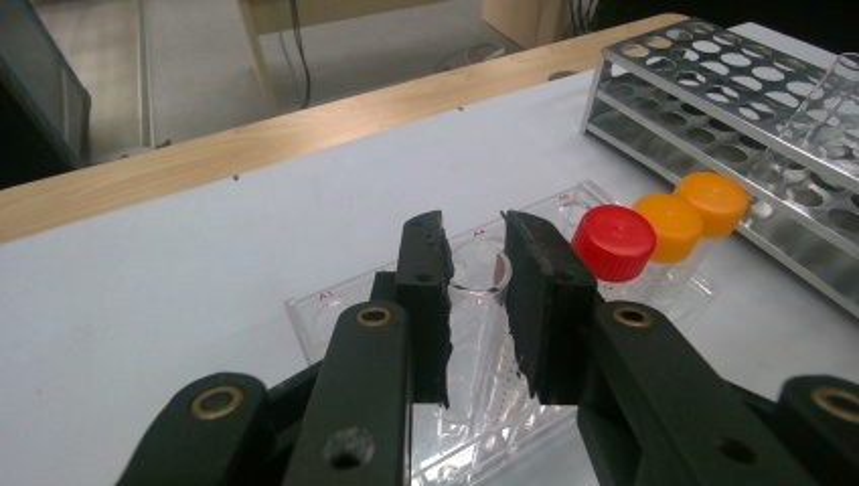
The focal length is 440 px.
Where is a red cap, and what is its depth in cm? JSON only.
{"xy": [612, 244], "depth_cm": 11.7}
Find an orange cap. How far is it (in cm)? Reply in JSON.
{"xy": [718, 197], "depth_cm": 13.7}
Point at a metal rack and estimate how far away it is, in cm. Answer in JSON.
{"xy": [699, 92], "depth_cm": 27.3}
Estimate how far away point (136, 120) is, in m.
1.682
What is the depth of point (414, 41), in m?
2.102
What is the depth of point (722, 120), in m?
0.262
